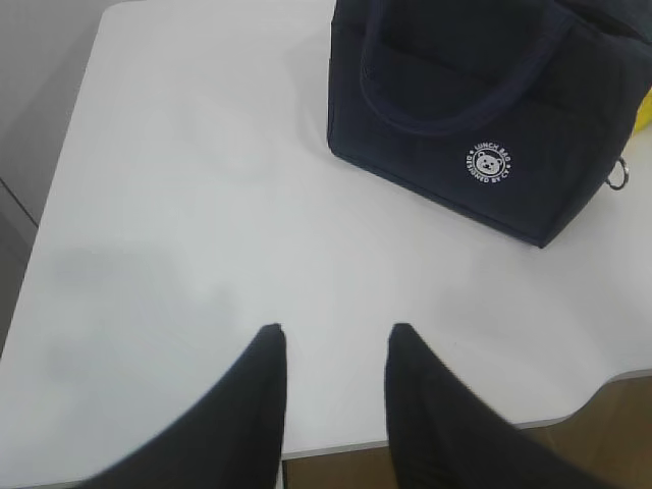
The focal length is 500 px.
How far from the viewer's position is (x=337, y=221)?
43.4 cm

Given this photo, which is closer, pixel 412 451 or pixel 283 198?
pixel 412 451

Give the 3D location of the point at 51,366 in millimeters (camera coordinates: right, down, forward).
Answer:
(-189, 95, 348)

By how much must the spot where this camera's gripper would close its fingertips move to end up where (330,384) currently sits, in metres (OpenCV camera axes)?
(0.000, 0.071, 0.221)

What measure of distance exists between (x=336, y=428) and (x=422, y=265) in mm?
147

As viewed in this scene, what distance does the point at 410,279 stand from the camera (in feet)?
1.30

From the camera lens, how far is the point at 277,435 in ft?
0.35

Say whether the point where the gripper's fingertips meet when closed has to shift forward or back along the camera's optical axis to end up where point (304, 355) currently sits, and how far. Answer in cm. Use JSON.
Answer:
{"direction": "forward", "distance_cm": 23.5}

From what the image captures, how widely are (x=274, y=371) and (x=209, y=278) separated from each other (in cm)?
30.9

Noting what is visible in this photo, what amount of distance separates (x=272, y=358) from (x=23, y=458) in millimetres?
297

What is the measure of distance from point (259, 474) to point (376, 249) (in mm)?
336

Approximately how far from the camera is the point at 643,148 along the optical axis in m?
0.50

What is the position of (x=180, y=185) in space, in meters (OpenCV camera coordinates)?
(-0.133, -0.039, 0.459)

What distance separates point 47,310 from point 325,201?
9.26 inches

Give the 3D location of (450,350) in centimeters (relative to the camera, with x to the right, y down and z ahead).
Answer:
(8.9, 8.7, 35.8)

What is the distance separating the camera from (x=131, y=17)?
65.0 centimetres

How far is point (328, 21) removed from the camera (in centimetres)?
65.2

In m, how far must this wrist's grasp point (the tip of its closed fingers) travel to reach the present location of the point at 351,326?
0.25

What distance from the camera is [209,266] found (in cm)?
40.3

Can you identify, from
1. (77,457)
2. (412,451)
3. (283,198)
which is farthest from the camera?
(283,198)

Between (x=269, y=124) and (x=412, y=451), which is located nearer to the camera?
(x=412, y=451)

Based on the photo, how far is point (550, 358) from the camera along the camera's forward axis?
35.5 centimetres

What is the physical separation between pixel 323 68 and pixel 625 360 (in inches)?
16.46

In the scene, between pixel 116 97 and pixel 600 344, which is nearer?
pixel 600 344

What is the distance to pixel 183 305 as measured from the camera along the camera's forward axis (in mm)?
380

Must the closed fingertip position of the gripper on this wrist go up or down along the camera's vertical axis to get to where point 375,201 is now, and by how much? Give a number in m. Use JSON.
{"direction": "up", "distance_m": 0.060}

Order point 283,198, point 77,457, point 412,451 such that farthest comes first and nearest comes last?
point 283,198, point 77,457, point 412,451
